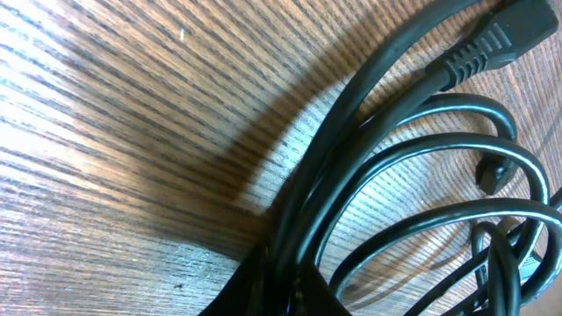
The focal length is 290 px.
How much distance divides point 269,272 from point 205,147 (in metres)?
0.04

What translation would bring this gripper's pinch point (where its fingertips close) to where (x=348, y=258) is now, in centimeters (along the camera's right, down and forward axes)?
(2.7, 0.5, 1.5)

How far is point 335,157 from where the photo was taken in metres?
0.08

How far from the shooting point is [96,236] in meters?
0.07

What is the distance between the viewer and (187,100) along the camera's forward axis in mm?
62

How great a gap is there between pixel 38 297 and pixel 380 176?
0.11 meters

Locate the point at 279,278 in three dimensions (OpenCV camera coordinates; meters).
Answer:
(-0.001, 0.034, 0.080)

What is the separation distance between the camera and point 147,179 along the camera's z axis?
0.07 meters

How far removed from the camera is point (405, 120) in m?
0.08

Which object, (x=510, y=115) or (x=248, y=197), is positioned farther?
(x=510, y=115)

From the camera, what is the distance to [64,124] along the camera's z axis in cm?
5.5

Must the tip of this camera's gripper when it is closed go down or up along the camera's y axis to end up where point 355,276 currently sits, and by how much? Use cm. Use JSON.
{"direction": "down", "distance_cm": 2.1}

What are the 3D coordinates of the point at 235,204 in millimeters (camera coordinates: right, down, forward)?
(-13, 13, 82)

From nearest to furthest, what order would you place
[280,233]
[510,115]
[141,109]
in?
[141,109] → [280,233] → [510,115]

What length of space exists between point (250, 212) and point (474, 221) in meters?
0.14

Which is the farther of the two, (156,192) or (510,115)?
(510,115)

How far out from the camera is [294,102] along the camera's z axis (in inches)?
2.89

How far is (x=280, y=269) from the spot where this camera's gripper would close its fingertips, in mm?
16

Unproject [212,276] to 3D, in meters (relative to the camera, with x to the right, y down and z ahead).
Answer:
(-0.023, 0.038, 0.093)

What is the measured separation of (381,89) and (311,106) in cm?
2.3

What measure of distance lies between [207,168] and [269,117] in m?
0.02

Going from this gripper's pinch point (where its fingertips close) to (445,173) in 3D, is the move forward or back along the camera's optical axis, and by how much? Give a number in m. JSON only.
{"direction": "forward", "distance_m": 0.025}

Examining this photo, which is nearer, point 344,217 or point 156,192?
point 156,192

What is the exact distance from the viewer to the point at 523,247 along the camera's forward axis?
0.13 meters

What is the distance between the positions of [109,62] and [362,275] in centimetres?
13.1

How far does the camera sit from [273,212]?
0.294 feet

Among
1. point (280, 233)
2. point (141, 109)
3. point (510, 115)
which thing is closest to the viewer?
point (141, 109)
